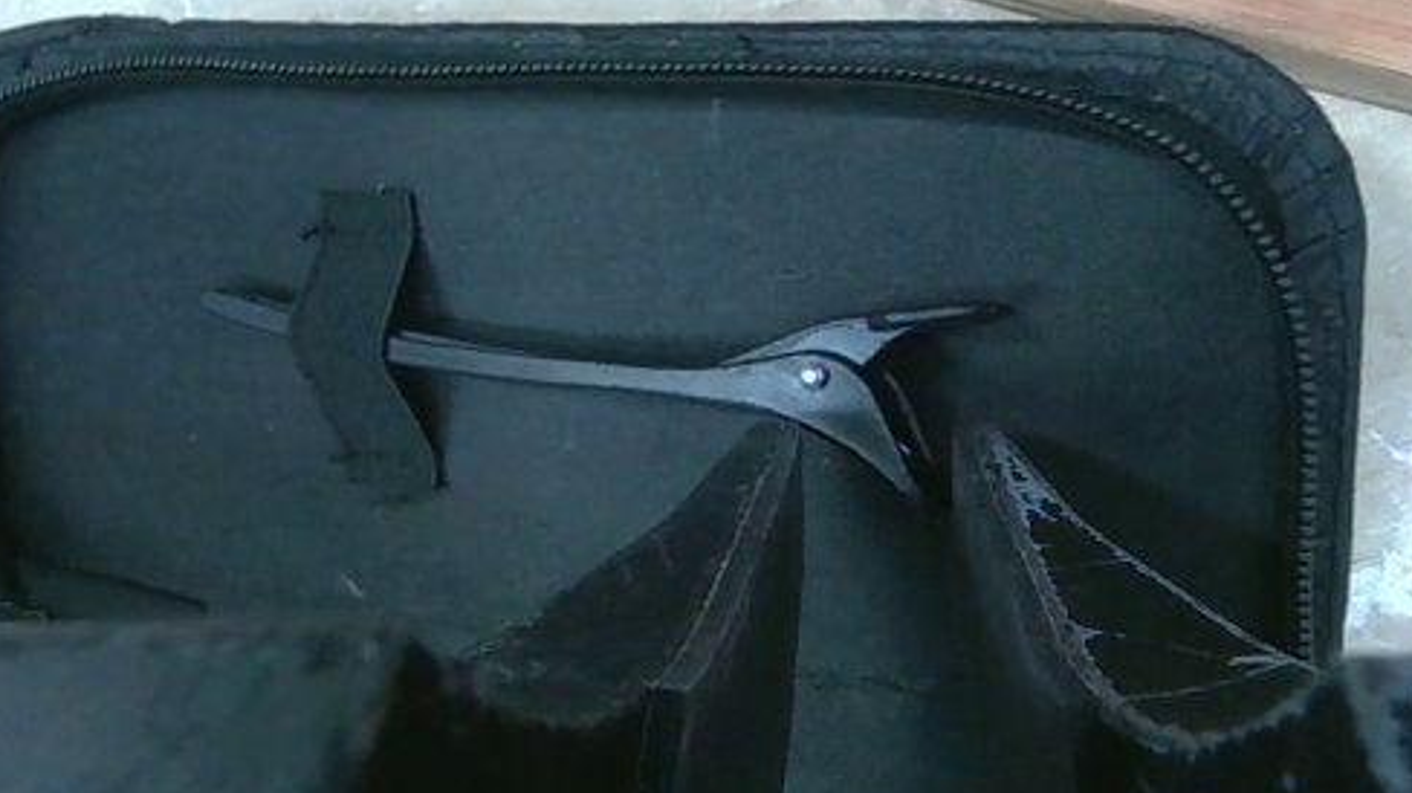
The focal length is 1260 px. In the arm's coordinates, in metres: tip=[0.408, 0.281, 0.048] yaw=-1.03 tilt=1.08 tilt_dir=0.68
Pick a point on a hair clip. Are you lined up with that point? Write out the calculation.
Hair clip: at (600, 363)
Where the gripper would land if lowered straight down: (901, 468)
Error right in the picture ≈ -0.041 m
Error up in the picture ≈ 0.014 m
Picture right, in the arm's axes = (cos(yaw), sin(yaw)) = (cos(-1.03), sin(-1.03)) = (0.515, -0.857)
Picture up, in the arm's axes = (-sin(yaw), cos(yaw)) = (0.857, 0.515)
Move = error right × picture right + error up × picture up = -0.041 × (0.515, -0.857) + 0.014 × (0.857, 0.515) = (-0.009, 0.042) m
New position = tip + move = (0.408, 0.281) + (-0.009, 0.042) = (0.399, 0.323) m
Length of the move = √((-0.009)² + 0.042²) = 0.043 m
Lined up (within 0.02 m)? 0.043 ≥ 0.02, so no
